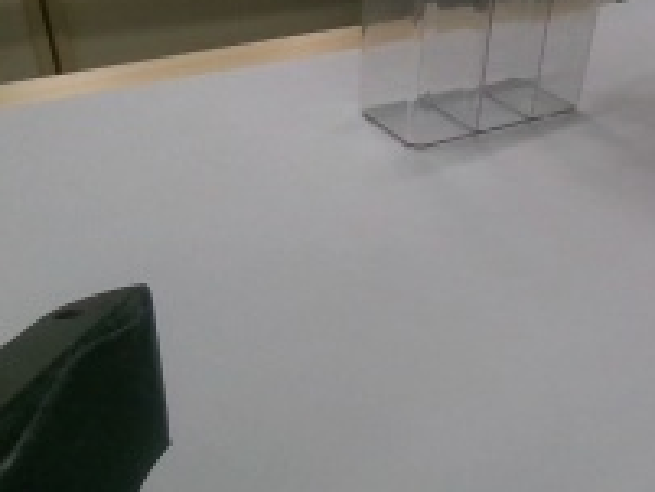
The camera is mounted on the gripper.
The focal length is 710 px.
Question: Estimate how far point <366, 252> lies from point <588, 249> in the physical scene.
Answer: 9.7 cm.

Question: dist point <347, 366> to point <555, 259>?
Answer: 10.9 cm.

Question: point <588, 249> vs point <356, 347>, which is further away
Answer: Point <588, 249>.

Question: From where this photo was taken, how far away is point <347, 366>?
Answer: 24.0 cm.

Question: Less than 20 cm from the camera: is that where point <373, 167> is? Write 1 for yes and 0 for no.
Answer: 0

